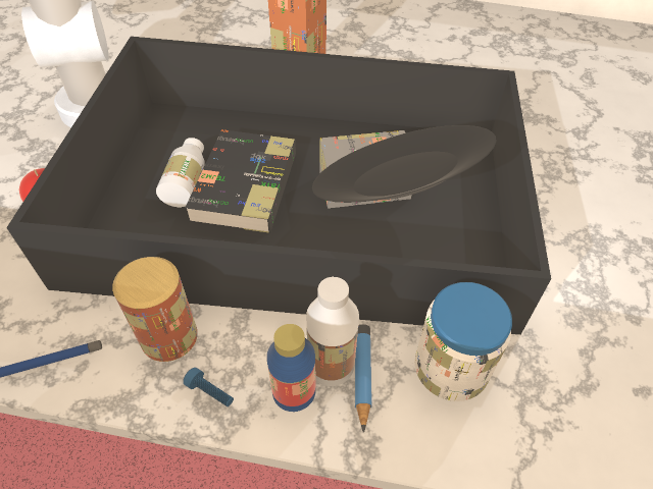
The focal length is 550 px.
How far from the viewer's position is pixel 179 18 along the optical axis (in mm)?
1150

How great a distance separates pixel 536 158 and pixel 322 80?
14.59 inches

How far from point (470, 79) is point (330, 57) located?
0.222 m

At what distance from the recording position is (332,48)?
1091 mm

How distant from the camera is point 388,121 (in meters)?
0.935

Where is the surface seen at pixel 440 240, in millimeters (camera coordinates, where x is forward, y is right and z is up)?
(776, 161, 5)

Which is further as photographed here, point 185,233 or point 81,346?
point 185,233

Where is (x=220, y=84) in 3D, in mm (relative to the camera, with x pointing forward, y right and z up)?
(919, -172, 263)

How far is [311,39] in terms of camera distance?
91.1 cm

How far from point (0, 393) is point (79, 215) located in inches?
9.53

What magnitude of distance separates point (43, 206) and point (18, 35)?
23.88 inches

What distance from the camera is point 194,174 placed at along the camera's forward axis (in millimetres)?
806

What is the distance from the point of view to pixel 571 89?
1018mm

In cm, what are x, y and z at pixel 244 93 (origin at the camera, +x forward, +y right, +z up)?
(92.7, -13.5, 25.1)

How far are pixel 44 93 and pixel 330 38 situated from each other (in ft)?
1.745

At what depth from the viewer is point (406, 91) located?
0.884 meters

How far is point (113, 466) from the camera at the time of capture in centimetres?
143.0

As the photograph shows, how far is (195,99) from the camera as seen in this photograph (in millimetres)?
950

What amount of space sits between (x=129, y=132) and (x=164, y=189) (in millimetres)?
164
